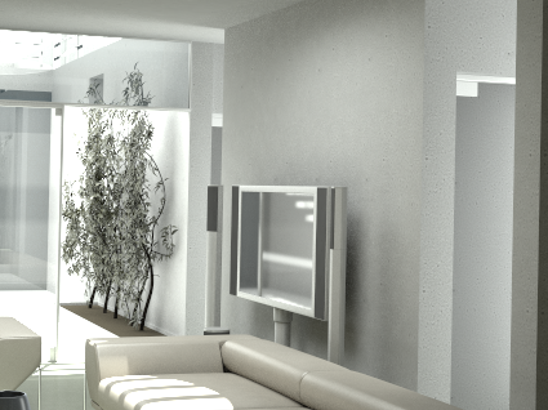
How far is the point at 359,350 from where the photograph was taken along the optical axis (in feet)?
22.1

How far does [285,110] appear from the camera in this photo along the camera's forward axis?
25.6 ft

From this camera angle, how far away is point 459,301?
6.38 meters

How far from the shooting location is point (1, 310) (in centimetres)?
915

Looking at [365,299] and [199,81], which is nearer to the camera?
[365,299]

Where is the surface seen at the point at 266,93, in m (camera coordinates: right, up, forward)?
(-0.06, 0.80, 8.14)

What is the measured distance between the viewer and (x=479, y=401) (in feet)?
21.1

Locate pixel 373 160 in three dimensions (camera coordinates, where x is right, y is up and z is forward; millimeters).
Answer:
(568, 257, 6596)

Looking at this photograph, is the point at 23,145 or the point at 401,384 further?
the point at 23,145

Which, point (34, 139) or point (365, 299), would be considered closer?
point (365, 299)

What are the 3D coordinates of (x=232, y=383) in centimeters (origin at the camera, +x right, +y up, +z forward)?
(-22, -93, 600)

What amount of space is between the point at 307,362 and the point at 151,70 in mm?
4491

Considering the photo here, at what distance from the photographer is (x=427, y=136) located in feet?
20.0

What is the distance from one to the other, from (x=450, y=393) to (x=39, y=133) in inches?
172

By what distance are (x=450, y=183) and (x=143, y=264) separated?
538 cm

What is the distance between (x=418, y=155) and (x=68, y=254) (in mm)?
6118

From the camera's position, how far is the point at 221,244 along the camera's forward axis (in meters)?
8.39

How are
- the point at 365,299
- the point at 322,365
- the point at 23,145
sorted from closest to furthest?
the point at 322,365 → the point at 365,299 → the point at 23,145

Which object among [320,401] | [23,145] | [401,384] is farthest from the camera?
[23,145]

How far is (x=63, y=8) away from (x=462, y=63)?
10.5ft

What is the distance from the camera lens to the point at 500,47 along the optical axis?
6252mm

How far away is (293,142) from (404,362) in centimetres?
201

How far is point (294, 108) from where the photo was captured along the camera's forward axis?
7.66m
